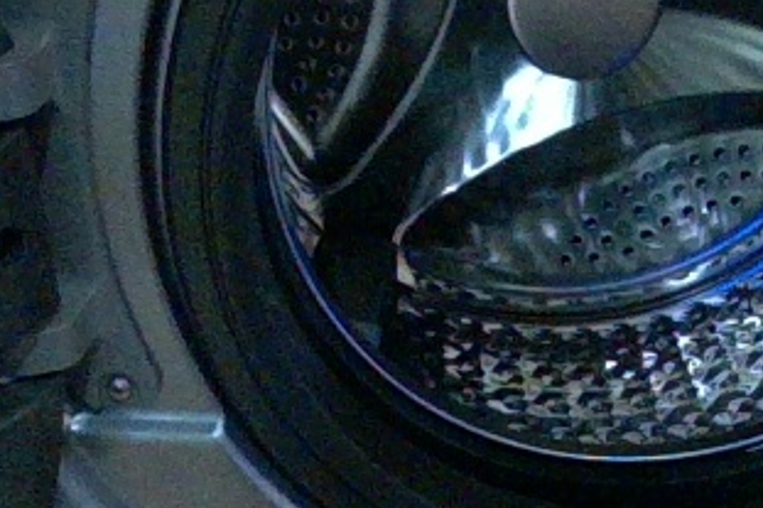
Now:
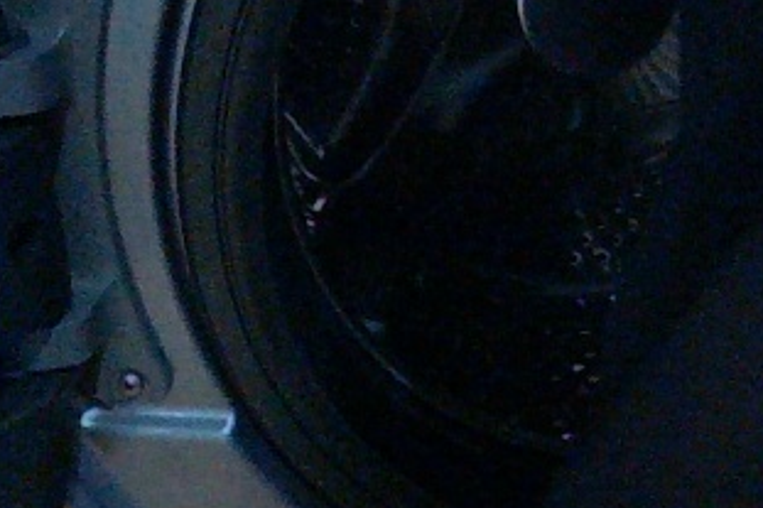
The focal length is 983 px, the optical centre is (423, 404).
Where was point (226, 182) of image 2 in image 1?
[214, 186]
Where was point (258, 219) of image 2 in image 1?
[247, 222]
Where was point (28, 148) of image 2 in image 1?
[13, 153]
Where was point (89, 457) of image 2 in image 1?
[78, 462]
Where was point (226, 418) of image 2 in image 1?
[215, 421]
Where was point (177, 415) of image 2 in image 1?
[166, 419]
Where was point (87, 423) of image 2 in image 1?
[75, 427]
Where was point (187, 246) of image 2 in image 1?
[175, 250]
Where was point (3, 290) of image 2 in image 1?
out of view
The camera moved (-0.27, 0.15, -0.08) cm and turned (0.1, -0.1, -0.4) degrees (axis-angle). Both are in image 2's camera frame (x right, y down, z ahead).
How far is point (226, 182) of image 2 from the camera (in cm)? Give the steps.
Same point in image 1: (214, 186)
Lens distortion: small
Corrected for the turn = (214, 186) rotated by (-0.1, 0.1, 0.4) degrees = (217, 186)
Parallax in x = 217 - 226 = -9 px, too small to triangulate
Depth ≈ 32.1 cm
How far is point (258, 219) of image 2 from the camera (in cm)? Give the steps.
Same point in image 1: (247, 222)
Lens distortion: small
Corrected for the turn = (247, 222) rotated by (-0.1, 0.1, 0.4) degrees = (250, 223)
Parallax in x = 250 - 258 = -8 px, too small to triangulate
Depth ≈ 33.6 cm
